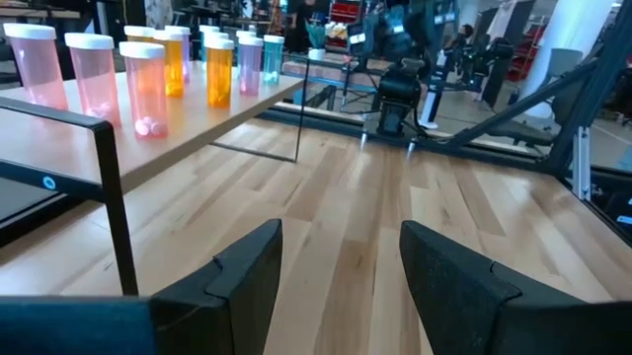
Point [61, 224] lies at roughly 35 cm from the camera.
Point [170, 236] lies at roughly 36 cm from the camera.
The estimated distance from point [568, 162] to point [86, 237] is 84 cm.
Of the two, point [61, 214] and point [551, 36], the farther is point [551, 36].
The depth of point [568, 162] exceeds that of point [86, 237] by 32 cm.
